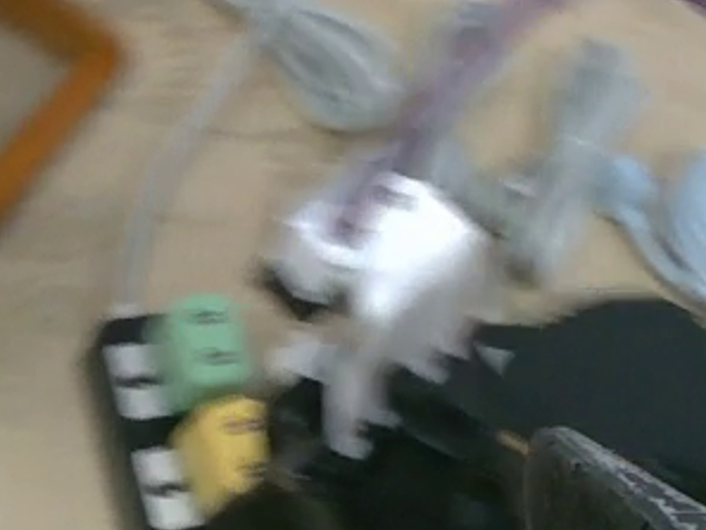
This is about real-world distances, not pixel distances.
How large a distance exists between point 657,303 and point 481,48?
15.77 inches

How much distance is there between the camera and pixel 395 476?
313 millimetres

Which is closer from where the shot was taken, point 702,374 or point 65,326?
point 702,374

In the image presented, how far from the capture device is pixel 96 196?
0.517m

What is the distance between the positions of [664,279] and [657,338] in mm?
398

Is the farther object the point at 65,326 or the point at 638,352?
the point at 65,326

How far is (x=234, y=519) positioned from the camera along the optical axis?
39.9 cm

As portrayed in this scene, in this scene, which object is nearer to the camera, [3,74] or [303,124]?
[3,74]

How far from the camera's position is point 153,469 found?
0.430 metres

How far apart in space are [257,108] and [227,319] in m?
0.187

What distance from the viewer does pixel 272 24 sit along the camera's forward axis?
0.610 meters

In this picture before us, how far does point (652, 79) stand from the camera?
0.704 m

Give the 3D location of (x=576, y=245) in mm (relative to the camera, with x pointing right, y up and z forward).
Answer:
(130, 11, 615)

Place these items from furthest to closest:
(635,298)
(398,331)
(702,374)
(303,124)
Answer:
(303,124) → (398,331) → (635,298) → (702,374)

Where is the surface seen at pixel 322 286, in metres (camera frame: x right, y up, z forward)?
(-0.009, -0.006, 0.284)

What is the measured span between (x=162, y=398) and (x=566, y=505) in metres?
0.328

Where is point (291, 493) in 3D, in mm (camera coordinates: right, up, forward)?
(-20, -70, 313)

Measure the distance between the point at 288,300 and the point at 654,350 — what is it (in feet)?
0.345

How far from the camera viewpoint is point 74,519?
442 millimetres

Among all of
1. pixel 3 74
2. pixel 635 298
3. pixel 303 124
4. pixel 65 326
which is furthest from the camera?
pixel 303 124

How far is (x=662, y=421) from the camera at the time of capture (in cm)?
21.8

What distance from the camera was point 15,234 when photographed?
492 mm

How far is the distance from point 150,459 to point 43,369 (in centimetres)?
7.6
